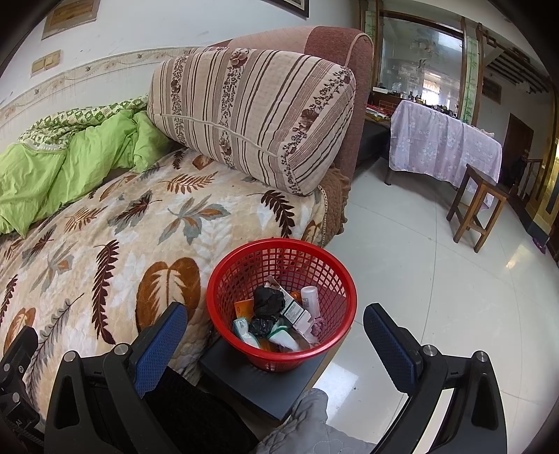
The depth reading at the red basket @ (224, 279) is 0.318 m.
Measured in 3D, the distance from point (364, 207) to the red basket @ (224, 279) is 1.217 m.
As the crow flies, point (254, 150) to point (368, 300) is 0.689 m.
